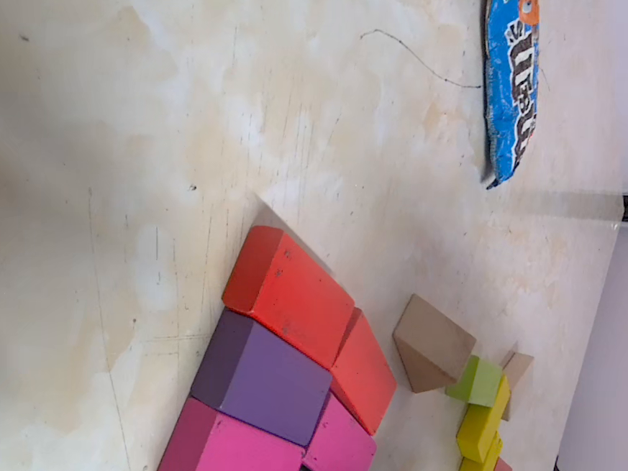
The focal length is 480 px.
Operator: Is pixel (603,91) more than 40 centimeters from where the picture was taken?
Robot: yep
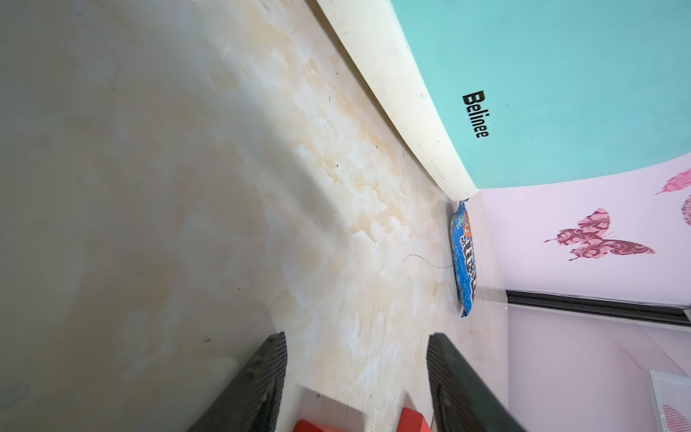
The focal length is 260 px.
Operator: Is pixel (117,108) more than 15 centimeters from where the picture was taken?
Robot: nope
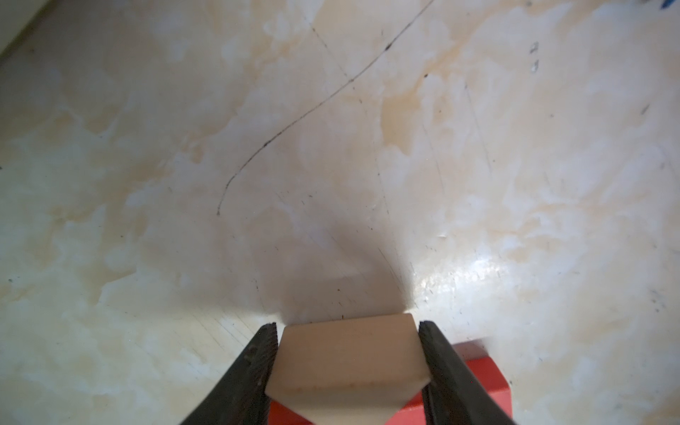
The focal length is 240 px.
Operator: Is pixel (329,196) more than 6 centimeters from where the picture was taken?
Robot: yep
